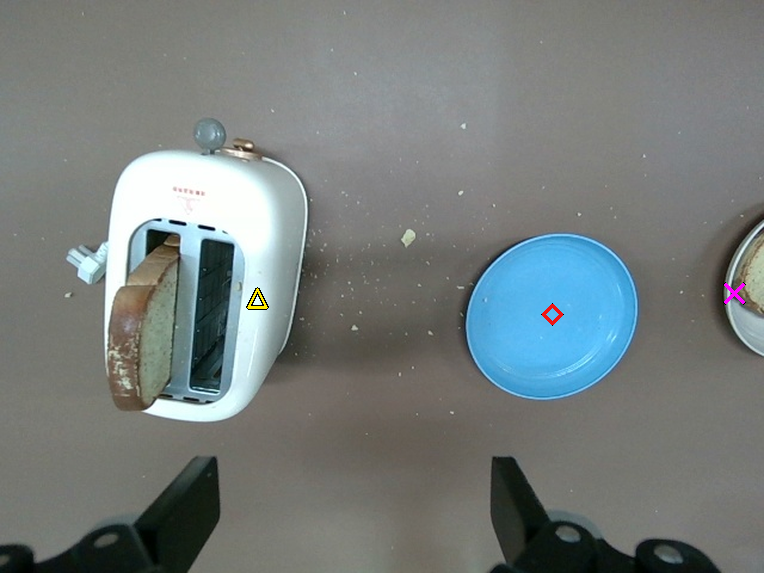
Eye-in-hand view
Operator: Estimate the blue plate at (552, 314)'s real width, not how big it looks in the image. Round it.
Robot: 20 cm.
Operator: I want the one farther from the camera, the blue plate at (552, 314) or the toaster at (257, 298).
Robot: The blue plate.
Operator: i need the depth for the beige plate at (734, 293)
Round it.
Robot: 54 cm.
